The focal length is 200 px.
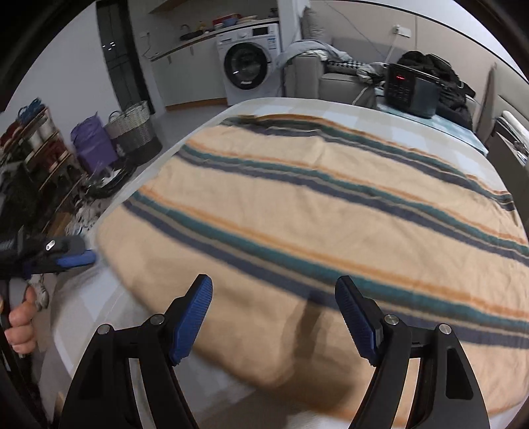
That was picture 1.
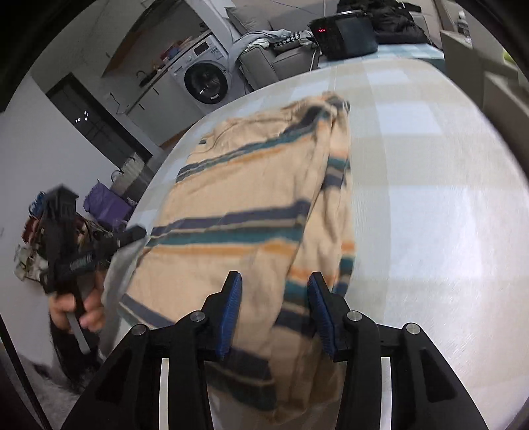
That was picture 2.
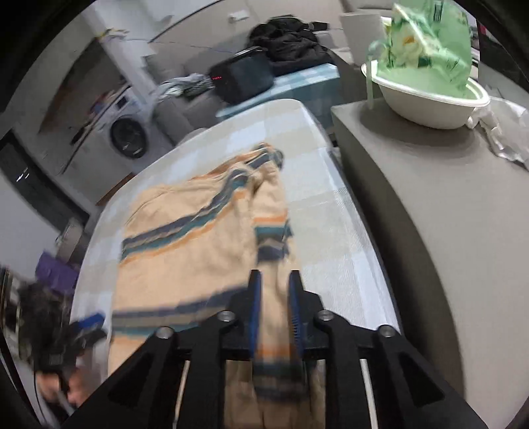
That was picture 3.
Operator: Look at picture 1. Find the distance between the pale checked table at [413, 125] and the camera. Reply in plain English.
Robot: The pale checked table at [413, 125] has a depth from the camera of 11.8 in.
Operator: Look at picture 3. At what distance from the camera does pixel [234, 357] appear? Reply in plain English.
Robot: Pixel [234, 357] sits 2.5 in from the camera.
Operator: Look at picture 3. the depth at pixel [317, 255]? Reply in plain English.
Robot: Relative to the camera, pixel [317, 255] sits at a depth of 6.5 in.
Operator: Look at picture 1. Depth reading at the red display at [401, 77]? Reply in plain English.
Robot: The red display at [401, 77] sits 21.9 in from the camera.
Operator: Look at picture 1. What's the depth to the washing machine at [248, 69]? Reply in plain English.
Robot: Along the camera's viewing axis, the washing machine at [248, 69] is 59.1 in out.
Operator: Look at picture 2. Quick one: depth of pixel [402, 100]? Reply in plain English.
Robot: The z-distance from the camera to pixel [402, 100] is 7.0 in.
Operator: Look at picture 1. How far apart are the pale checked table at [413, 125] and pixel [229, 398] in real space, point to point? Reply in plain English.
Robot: The distance of the pale checked table at [413, 125] from pixel [229, 398] is about 19.6 in.
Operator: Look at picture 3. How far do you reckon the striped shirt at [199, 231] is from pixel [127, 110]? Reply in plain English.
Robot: The distance from the striped shirt at [199, 231] to pixel [127, 110] is 80.2 in.
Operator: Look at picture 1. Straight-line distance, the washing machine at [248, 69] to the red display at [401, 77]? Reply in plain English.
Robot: The vector from the washing machine at [248, 69] to the red display at [401, 77] has a length of 59.6 in.
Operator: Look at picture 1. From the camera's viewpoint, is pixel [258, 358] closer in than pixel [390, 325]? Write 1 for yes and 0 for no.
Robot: 0
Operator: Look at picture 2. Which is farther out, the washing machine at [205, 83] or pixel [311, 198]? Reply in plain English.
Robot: Out of the washing machine at [205, 83] and pixel [311, 198], the one further from the camera is the washing machine at [205, 83].
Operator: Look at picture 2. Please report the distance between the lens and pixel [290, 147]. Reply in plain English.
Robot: The estimated depth of pixel [290, 147] from the camera is 8.0 in.
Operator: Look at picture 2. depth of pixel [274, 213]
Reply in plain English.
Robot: The z-distance from the camera to pixel [274, 213] is 6.5 in.
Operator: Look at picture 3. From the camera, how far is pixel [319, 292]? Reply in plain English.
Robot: The distance from the camera to pixel [319, 292] comes out to 5.8 in.
